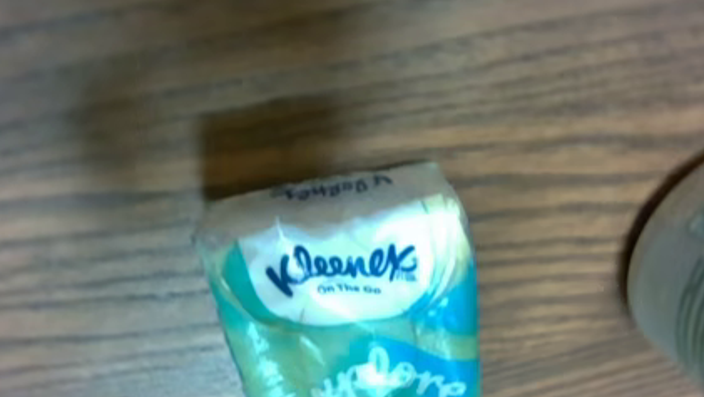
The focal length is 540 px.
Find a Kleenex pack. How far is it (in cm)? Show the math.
Pixel: (340, 265)
Opposite edges: (237, 360), (476, 304)
Size in pixels = √((476 − 237)² + (360 − 304)²) = 245 px
Real size ≈ 5.0 cm
Depth = focal length × real size ÷ size in pixels = 540 × 5.0 ÷ 245 = 11.0 cm
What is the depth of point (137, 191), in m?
0.12
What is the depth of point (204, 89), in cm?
10.9
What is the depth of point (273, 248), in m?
0.10
